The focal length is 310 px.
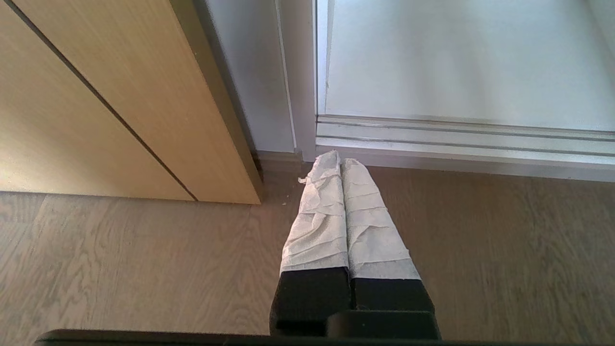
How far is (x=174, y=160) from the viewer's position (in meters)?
0.54

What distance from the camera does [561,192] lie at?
76.5 centimetres

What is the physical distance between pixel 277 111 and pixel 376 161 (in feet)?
1.02

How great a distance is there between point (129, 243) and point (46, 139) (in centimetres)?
29.9

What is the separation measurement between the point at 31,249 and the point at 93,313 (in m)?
0.23

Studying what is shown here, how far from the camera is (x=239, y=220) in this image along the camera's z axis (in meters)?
0.73

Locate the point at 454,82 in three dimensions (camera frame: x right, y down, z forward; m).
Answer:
(0.381, -0.252, 0.823)

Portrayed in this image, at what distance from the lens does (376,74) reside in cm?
84.1

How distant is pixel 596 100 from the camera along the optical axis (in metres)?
0.79

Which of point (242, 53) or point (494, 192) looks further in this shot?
point (494, 192)

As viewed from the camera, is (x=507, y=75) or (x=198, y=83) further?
(x=507, y=75)

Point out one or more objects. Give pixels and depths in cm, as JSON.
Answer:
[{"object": "floor", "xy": [144, 260], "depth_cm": 69.2}]

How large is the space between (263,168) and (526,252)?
0.64 meters

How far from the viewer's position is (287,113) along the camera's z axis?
0.61m

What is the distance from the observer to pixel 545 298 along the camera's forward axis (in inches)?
25.99

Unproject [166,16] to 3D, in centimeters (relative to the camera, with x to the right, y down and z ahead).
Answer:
(-13.1, -14.7, 28.1)

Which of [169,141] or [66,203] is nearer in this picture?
[169,141]

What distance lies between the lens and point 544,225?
28.73 inches
